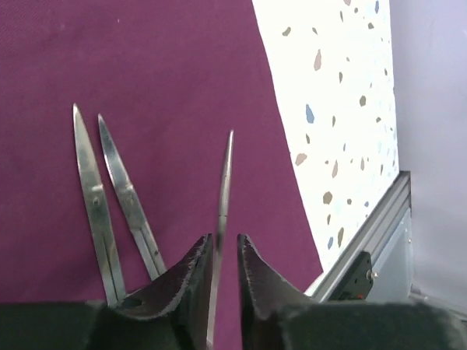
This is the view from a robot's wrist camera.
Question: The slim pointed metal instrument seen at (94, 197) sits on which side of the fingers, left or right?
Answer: left

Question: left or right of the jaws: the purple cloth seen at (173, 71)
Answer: left

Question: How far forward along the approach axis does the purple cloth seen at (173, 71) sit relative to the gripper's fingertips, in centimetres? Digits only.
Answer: 9.2

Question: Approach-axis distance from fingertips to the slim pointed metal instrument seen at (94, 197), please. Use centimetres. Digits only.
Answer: 2.0

